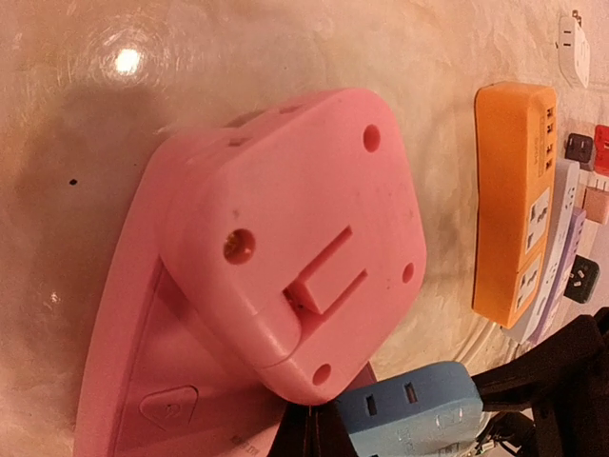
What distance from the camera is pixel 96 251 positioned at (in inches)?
3.31

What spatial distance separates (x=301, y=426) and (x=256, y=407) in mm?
17

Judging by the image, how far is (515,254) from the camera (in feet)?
0.553

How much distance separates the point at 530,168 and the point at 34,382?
0.231 m

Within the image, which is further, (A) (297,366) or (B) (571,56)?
(B) (571,56)

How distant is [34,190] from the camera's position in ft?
0.228

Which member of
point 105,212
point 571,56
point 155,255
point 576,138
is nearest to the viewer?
point 155,255

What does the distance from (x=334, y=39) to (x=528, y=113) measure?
0.100m

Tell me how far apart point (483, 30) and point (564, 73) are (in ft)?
0.510

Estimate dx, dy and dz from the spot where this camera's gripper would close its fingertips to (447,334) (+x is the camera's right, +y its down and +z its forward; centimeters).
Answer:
(9.8, 2.3, 11.9)

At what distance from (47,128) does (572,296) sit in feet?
1.670

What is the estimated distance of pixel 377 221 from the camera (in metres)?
0.075

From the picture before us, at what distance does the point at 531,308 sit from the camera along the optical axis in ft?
0.808

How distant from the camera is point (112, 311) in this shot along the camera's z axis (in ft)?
0.221

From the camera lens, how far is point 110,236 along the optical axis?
8.5cm

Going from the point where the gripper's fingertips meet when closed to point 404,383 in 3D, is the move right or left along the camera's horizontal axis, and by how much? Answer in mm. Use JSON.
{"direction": "right", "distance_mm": 30}

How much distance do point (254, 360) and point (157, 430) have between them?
0.033 metres

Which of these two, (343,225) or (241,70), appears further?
(241,70)

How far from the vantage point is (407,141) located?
0.134 meters

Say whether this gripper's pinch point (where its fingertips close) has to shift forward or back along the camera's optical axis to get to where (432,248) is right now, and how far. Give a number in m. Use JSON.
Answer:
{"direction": "forward", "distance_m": 0.073}

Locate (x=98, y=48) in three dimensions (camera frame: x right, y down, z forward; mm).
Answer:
(-54, -47, 67)

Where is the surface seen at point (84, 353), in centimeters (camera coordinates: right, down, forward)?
(-7.3, 4.1, 8.9)

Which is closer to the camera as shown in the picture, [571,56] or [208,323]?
[208,323]

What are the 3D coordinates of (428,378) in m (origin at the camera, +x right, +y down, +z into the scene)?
(0.039, 0.047, 0.094)

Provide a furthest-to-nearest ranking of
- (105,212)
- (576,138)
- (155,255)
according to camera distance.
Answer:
(576,138) → (105,212) → (155,255)

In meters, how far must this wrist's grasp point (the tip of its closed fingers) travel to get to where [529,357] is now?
0.090

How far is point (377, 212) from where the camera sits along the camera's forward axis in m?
0.074
